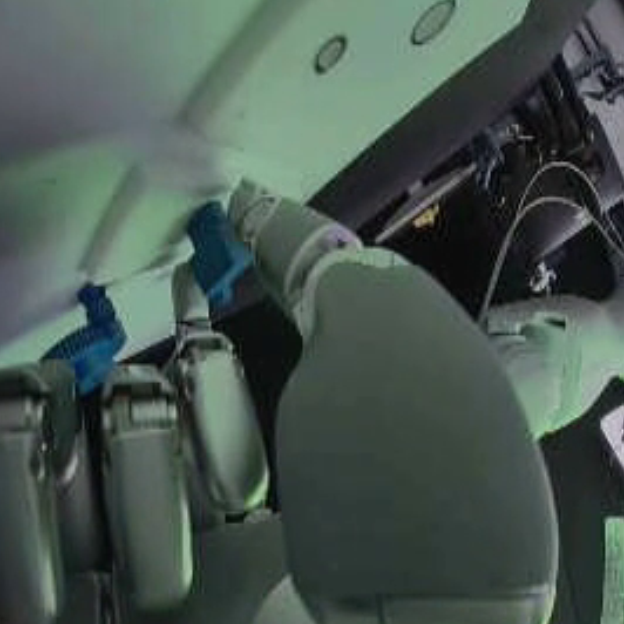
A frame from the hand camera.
range to pixel column 95, row 224 - 3.5 inches
farther of pixel column 48, row 73 and pixel column 151, row 137 - pixel column 151, row 137
depth to pixel column 29, row 99 - 1.6 inches
estimated depth of pixel column 266, row 160 - 5.1 inches
